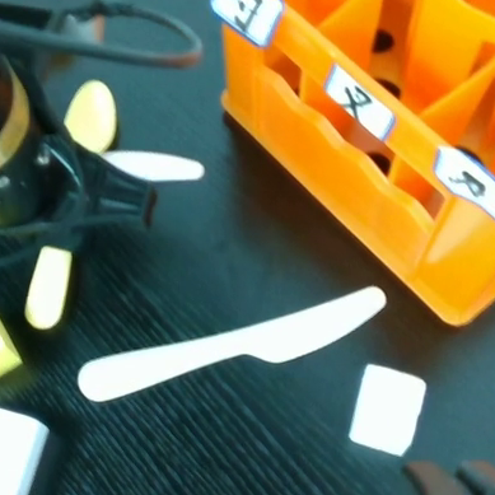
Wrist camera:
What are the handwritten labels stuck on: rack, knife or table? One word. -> Rack
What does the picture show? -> A white plastic knife lies on a dark surface near an orange rack with labels, a small white block, and parts of other objects, including a dark device at the left.
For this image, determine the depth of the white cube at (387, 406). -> Around 39.9cm
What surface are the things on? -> A dark, wood-grained tabletop
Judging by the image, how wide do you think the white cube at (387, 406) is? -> Around 3.1cm
